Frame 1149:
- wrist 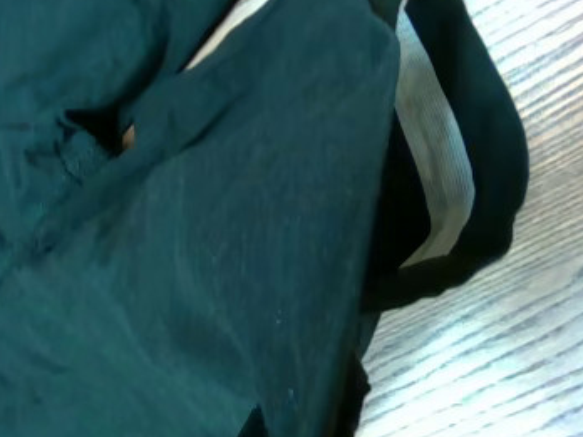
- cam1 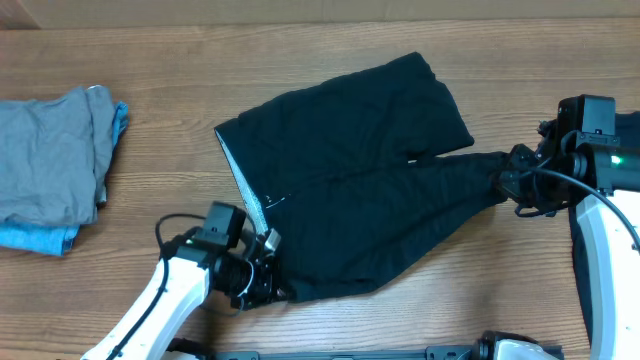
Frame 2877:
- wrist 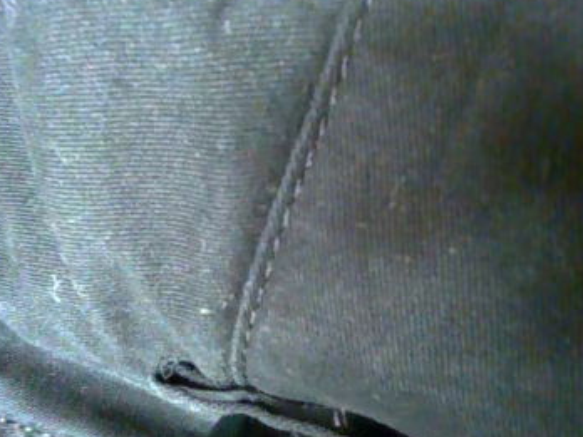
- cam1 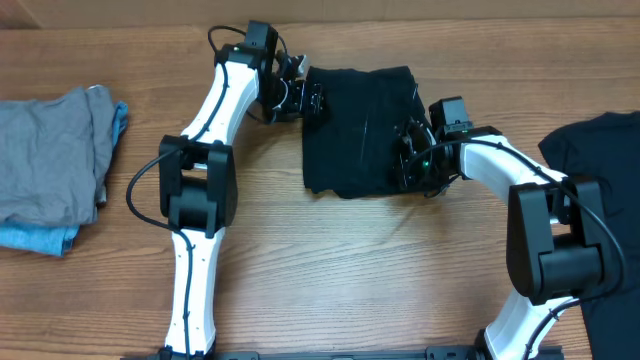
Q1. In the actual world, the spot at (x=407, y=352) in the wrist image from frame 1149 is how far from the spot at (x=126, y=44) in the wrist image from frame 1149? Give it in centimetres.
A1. 21.9 centimetres

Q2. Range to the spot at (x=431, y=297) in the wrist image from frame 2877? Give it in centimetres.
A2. 6.9 centimetres

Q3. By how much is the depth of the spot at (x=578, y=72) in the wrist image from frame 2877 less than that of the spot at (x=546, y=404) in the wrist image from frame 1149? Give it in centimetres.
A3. 20.8 centimetres

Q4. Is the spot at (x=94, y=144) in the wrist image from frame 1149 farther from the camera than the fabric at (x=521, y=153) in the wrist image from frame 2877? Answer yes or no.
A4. yes

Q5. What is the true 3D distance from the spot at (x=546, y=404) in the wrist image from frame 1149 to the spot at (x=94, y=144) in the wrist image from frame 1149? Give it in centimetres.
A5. 27.3 centimetres

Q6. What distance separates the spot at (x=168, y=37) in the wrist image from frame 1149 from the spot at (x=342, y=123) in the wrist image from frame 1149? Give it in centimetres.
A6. 11.6 centimetres

